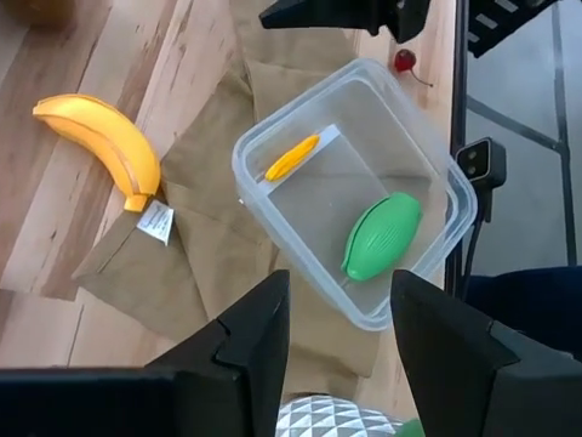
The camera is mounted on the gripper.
Query: After releasing the small red toy strawberry at [404, 61], which way in the camera image should the wrist move to get to the banana, right or left?
(1) right
(2) left
Result: 2
Query: Using clock directions with 12 straight ahead, is the banana nearer 9 o'clock or 3 o'clock for someone in front of the camera facing it?
(1) 9 o'clock
(2) 3 o'clock
Result: 2
Query: Suppose the banana and the small red toy strawberry at [404, 61] were aligned directly in front of the lens, one behind the other. Which would hide the other, the banana or the small red toy strawberry at [404, 61]?
(1) the small red toy strawberry
(2) the banana
Result: 2
Query: Imagine walking toward the camera from a point far beyond both objects along its line of sight. Which would you reach second, the small red toy strawberry at [404, 61] or the banana?
(1) the small red toy strawberry
(2) the banana
Result: 2
